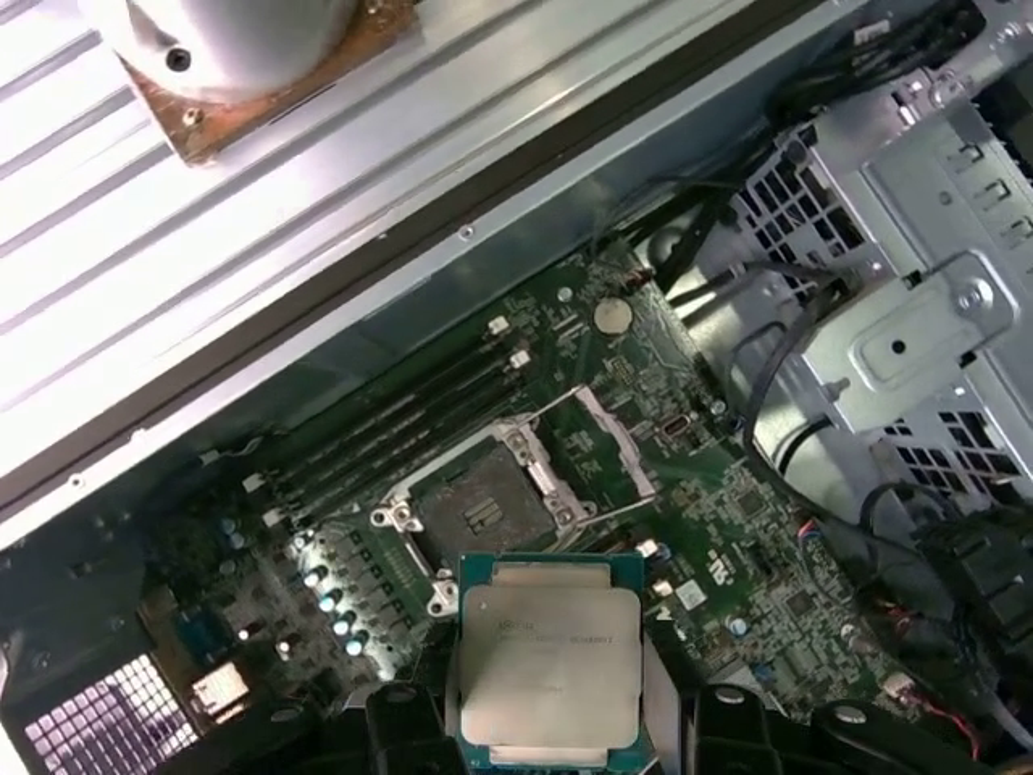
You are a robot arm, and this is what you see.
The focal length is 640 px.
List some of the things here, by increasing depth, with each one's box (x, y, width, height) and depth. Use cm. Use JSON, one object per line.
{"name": "black cable", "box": [859, 481, 105, 53], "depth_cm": 32.4}
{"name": "green motherboard", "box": [205, 250, 688, 467], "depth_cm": 33.9}
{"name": "black cable", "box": [668, 260, 168, 47], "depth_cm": 35.7}

